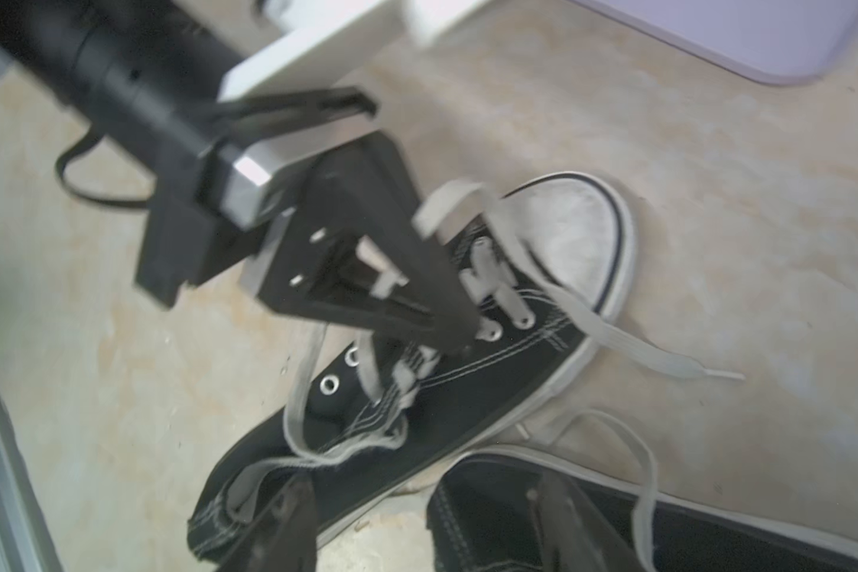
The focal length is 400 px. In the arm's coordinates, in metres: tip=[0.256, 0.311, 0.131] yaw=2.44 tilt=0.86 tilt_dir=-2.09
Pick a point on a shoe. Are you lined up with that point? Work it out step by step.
Shoe: at (547, 276)
Where the gripper would land if lowered vertically: (476, 452)
Offset right in the picture ≈ 0.038 m
Offset up in the picture ≈ 0.075 m
Picture right, in the arm's axes = (cos(yaw), sin(yaw)) = (cos(2.44), sin(2.44)) = (-0.764, 0.645)
Picture up, in the arm's axes = (-sin(yaw), cos(yaw)) = (-0.645, -0.764)
Move = offset right * picture right + offset up * picture up = 0.038 * (-0.764, 0.645) + 0.075 * (-0.645, -0.764) = (-0.077, -0.033) m
Goal = tip + move = (0.256, 0.311) + (-0.077, -0.033) = (0.179, 0.278) m
Length of the move = sqrt((-0.077)^2 + (-0.033)^2) = 0.084 m
Lined up (within 0.02 m)? 0.084 >= 0.02, so no
